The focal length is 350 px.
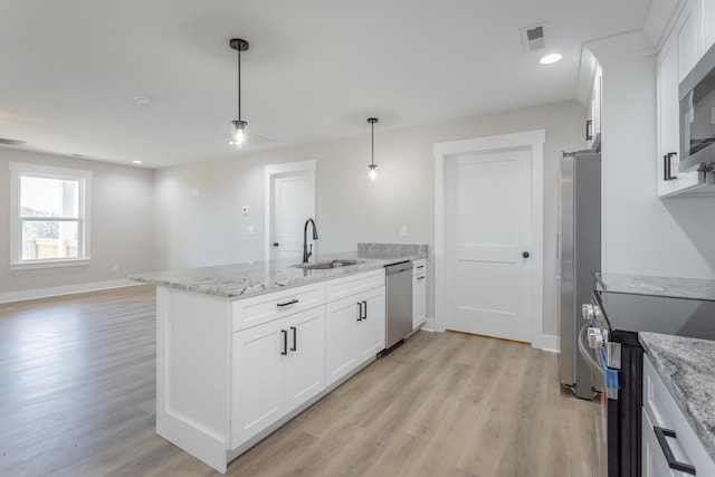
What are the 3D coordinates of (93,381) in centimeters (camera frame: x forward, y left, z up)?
(268, 205, -111)

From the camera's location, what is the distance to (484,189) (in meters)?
3.81

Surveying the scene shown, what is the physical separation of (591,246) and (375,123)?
254 cm

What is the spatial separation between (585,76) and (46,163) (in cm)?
763

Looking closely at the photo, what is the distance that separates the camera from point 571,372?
250 centimetres

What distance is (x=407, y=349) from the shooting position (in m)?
3.43

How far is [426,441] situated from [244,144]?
2252mm

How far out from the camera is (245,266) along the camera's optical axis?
2553mm

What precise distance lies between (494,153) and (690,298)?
8.15 feet

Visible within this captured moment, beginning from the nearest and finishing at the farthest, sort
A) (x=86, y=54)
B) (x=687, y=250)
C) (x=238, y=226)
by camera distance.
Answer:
(x=687, y=250), (x=86, y=54), (x=238, y=226)

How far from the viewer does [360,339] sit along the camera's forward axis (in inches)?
111

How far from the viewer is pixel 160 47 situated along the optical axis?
2.37 meters

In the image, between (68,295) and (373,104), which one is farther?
(68,295)

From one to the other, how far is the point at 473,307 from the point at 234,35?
3.39 metres

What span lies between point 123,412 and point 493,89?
3757mm

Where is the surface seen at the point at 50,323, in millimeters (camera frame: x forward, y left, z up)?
(4238, 3761, -1041)

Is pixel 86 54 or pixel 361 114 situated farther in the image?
pixel 361 114

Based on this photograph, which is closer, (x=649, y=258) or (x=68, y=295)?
(x=649, y=258)

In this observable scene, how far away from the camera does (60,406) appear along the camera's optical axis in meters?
2.32

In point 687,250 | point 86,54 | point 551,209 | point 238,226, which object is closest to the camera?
point 687,250

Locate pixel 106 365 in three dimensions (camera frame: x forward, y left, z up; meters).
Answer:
(2.97, 2.16, -1.10)

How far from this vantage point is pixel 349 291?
266cm

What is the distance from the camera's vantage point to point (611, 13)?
1995mm
